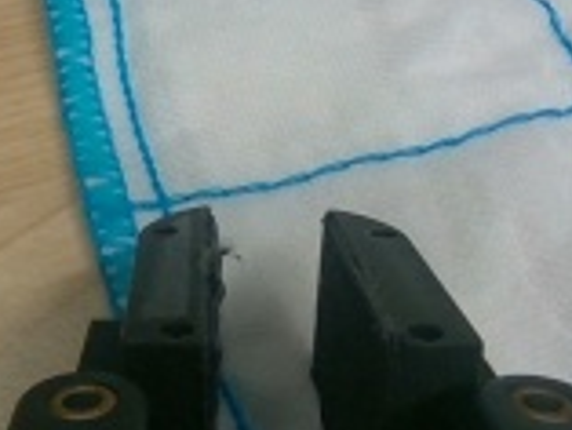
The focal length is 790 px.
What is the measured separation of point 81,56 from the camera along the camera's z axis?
136mm

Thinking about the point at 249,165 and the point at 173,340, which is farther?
the point at 249,165

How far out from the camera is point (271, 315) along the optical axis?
116 millimetres

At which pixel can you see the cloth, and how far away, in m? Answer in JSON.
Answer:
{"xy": [515, 52], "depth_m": 0.152}

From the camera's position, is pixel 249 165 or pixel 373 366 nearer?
pixel 373 366

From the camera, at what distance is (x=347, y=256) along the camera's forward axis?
8.9 centimetres

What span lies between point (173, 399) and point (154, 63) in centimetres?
7.9

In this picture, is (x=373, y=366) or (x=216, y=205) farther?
(x=216, y=205)

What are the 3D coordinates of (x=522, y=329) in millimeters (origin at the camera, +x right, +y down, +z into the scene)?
(35, 17, 122)

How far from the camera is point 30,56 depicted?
134mm

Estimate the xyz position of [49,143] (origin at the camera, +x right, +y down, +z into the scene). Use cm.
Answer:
(-3.9, -1.2, 12.5)

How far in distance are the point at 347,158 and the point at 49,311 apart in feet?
0.179

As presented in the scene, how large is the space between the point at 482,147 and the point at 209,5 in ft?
0.180

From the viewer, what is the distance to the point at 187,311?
0.078 metres

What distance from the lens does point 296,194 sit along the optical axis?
12.8 centimetres

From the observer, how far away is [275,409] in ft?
0.341

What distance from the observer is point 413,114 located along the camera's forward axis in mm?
140
